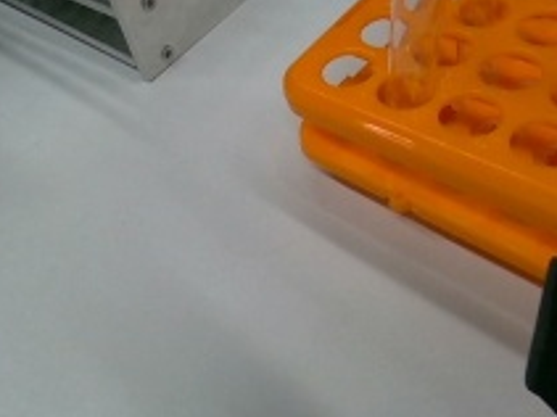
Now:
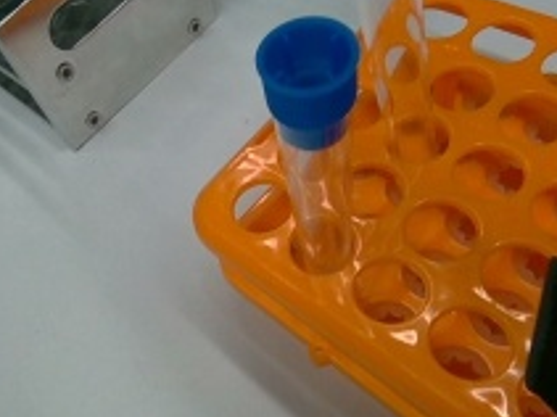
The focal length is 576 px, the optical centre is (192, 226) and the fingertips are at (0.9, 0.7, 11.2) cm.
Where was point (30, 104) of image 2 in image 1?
[103, 47]
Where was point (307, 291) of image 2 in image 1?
[400, 122]
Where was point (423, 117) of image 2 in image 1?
out of view
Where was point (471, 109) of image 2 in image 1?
out of view
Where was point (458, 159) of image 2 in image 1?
[520, 23]
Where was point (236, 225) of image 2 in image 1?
[326, 84]
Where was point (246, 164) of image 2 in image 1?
[334, 40]
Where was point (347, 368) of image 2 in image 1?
[428, 206]
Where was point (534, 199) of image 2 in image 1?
out of view
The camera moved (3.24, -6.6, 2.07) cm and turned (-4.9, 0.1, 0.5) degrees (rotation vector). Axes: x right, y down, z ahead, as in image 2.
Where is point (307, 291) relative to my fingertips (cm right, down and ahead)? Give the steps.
Match in image 1: (400, 122)
Lens distortion: small
Corrected for the turn = (400, 122) rotated by (4.9, -0.1, -0.5) degrees = (402, 68)
Parallax in y = 68 - 291 = -223 px
Pixels from centre = 68 - 226 = -158 px
Depth = (focal length · move down - pixels from centre · move ahead) / parallax = (576 · (-6.6) - (-158) · 2.07) / (-223) = (-3801.6 - (-327.06)) / (-223) = -3474.54 / (-223) = 15.6 cm
Right of the camera = (x - centre x) · depth / focal length = (307 - 192) · 15.6 / 576 = 3.1 cm
Down from the camera = (y - centre y) · depth / focal length = (291 - 226) · 15.6 / 576 = 1.8 cm
Offset = (right, down, depth) - fingertips = (3.1, 1.8, 15.6) - (0.9, 0.7, 11.2) = (2.2, 1.1, 4.4) cm
Is that point where the fingertips would close? no
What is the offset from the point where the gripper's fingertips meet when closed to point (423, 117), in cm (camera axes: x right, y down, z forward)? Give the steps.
Match in image 1: out of view, so can't triangulate
Depth ≈ 17.3 cm
Right of the camera = (x - centre x) · depth / focal length = (423 - 192) · 17.3 / 576 = 6.9 cm
Down from the camera = (y - centre y) · depth / focal length = (117 - 226) · 17.3 / 576 = -3.3 cm
Offset = (right, down, depth) - fingertips = (6.9, -3.3, 17.3) - (0.9, 0.7, 11.2) = (6.0, -4.0, 6.1) cm
Is that point where the fingertips would close? no
